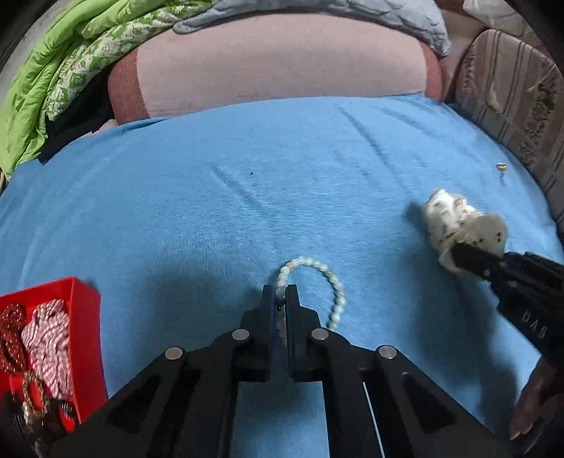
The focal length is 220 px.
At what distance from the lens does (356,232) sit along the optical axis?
0.167 m

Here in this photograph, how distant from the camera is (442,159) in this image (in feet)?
0.745

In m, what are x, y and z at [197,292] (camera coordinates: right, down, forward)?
(-0.058, 0.040, 0.141)

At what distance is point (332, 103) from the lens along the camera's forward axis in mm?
308

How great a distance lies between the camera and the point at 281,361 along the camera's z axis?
11.6 centimetres

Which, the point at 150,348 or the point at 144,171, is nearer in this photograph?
the point at 150,348

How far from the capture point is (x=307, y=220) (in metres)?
0.173

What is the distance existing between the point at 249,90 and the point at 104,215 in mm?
316

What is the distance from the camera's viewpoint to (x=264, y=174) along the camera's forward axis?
20.4cm

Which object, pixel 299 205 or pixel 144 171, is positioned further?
pixel 144 171

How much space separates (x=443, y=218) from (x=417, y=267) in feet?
0.151

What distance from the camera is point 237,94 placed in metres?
0.330

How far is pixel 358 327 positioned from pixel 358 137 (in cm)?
22.4

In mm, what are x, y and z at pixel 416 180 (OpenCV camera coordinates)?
(151, -62, 202)

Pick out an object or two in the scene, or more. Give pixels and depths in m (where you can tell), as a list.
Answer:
- blue bedsheet [246, 183]: 0.197 m
- green blanket [53, 70]
- pink bolster [282, 63]: 0.300 m
- striped cushion [510, 88]
- scrunchie [458, 221]: 0.128 m
- pale bead bracelet [320, 266]

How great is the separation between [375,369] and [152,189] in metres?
0.239

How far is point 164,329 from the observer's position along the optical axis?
0.407ft

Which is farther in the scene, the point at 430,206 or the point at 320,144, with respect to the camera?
the point at 320,144
